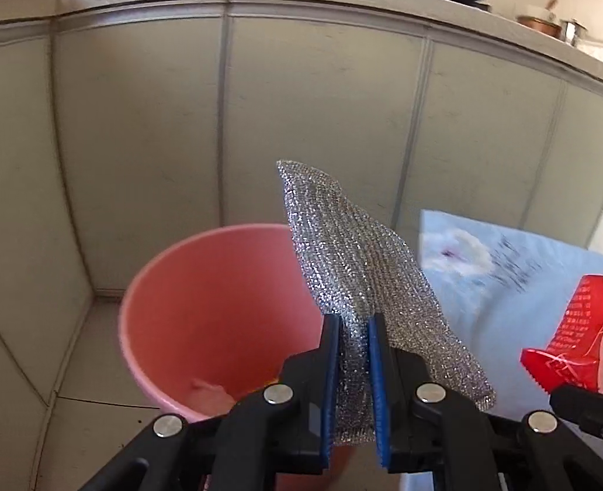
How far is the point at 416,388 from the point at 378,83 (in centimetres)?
67.8

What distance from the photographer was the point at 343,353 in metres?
0.115

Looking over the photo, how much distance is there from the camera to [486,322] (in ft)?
0.868

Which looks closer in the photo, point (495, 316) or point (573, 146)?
point (495, 316)

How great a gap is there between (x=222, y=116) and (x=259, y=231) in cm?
40.0

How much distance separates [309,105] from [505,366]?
1.918ft

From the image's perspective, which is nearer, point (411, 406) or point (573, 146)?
point (411, 406)

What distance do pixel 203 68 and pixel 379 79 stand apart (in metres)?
0.342

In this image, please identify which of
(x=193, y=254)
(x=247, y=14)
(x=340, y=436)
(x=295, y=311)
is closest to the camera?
(x=340, y=436)

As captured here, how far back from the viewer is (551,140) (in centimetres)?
73.4

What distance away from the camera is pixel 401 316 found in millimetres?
144

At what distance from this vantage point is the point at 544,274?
1.051 ft

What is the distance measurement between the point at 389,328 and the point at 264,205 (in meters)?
0.657

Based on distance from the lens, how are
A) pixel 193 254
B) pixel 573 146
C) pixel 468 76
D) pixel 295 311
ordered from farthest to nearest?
1. pixel 573 146
2. pixel 468 76
3. pixel 295 311
4. pixel 193 254

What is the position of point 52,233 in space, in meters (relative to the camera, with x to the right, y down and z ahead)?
(-0.545, -0.020, 0.646)

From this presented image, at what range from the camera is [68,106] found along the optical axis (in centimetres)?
59.6

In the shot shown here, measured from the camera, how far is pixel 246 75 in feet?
2.033

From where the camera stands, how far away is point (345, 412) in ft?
0.361

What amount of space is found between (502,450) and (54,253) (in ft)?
2.743

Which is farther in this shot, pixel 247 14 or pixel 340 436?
pixel 247 14

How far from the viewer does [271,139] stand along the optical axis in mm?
694

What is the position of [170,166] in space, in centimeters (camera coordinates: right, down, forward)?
(-27.4, -15.9, 70.1)

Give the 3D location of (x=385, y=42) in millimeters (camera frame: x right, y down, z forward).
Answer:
(149, -390, 599)
